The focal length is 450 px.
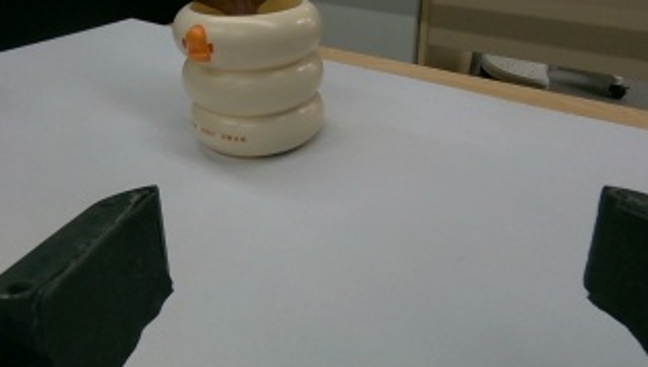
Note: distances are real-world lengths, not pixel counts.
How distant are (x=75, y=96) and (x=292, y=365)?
369 mm

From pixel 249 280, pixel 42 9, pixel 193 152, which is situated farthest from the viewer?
pixel 42 9

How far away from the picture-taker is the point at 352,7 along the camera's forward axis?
1.588m

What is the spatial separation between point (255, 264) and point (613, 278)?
18.2 cm

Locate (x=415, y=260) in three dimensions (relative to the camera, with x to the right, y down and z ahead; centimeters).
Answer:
(4.9, 4.1, 24.0)

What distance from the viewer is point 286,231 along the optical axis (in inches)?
10.32

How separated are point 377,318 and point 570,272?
0.104m

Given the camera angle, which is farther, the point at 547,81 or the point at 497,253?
the point at 547,81

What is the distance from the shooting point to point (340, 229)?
0.860 ft

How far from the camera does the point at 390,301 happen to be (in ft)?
0.711

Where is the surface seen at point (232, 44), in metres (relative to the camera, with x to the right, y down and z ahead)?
(-0.056, -0.086, 0.278)

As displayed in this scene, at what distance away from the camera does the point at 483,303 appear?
0.703 ft

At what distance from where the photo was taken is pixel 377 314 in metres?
0.211

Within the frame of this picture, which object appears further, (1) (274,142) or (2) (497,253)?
(1) (274,142)

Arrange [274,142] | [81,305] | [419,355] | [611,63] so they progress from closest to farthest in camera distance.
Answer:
[81,305] < [419,355] < [274,142] < [611,63]

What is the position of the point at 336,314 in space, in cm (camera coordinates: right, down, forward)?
(0.6, 6.1, 21.1)

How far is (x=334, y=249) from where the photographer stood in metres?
0.248

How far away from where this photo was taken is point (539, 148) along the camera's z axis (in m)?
0.336

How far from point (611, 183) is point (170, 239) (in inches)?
11.16

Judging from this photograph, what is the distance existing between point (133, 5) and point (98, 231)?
126.8 centimetres

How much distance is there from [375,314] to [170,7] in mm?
1297

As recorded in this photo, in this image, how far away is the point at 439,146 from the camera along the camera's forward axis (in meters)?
0.342

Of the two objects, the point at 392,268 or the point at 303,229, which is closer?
the point at 392,268
